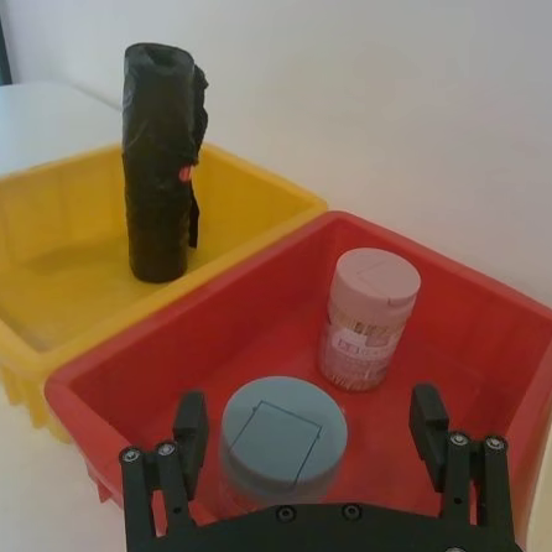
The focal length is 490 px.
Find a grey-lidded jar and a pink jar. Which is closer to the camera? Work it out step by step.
Grey-lidded jar: at (281, 431), depth ≈ 18.6 cm
Pink jar: at (368, 317), depth ≈ 27.3 cm
Comparison: 18.6 < 27.3
Closer to the camera: grey-lidded jar
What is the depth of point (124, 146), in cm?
30.3
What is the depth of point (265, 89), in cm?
46.4
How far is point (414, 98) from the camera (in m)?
0.37
